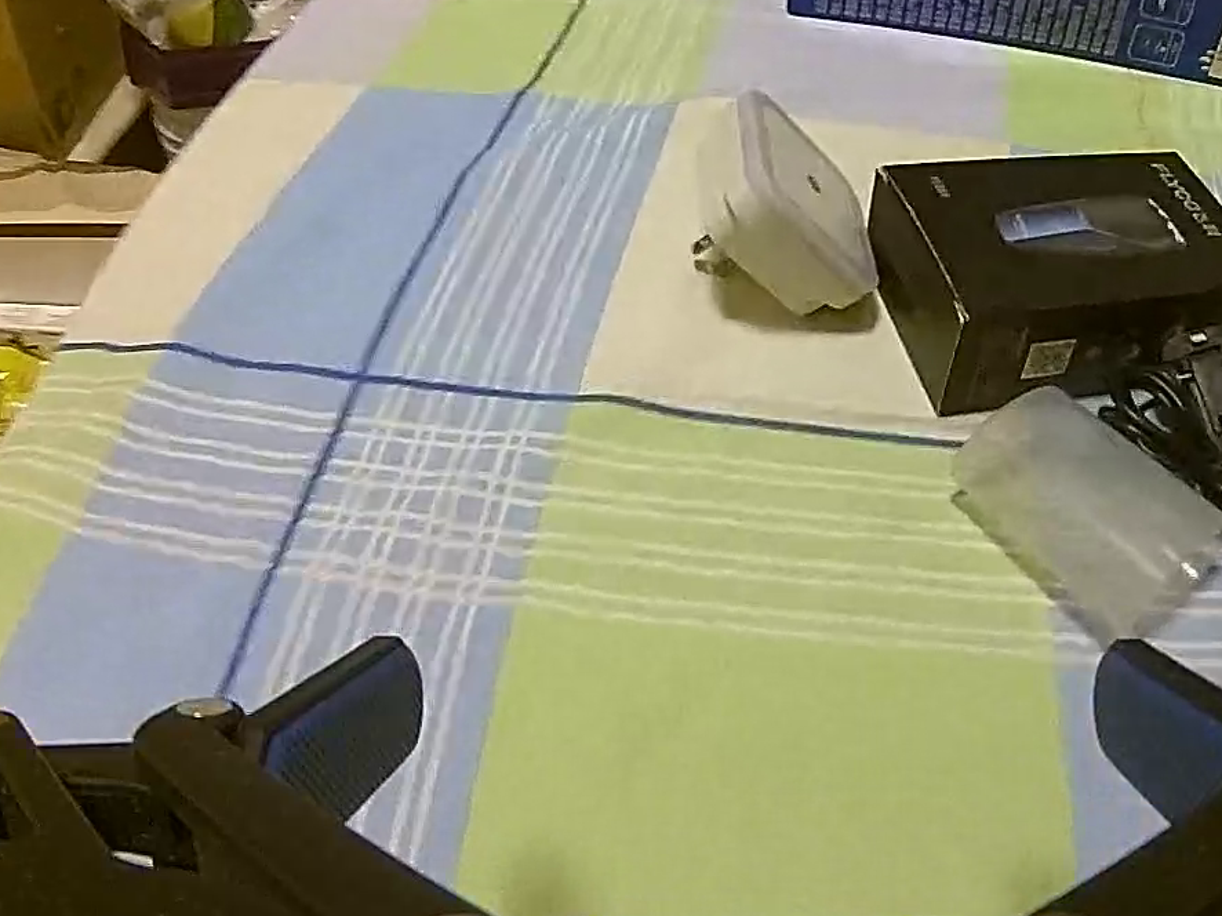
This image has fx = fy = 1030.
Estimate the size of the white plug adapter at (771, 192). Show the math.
Physical size ≈ 7.7 cm
Opposite edges: (752, 90), (795, 315)
Size in pixels = √((795 - 752)² + (315 - 90)²) = 229 px
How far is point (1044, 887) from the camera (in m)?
0.221
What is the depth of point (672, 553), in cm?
28.2
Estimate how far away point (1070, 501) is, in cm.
28.3
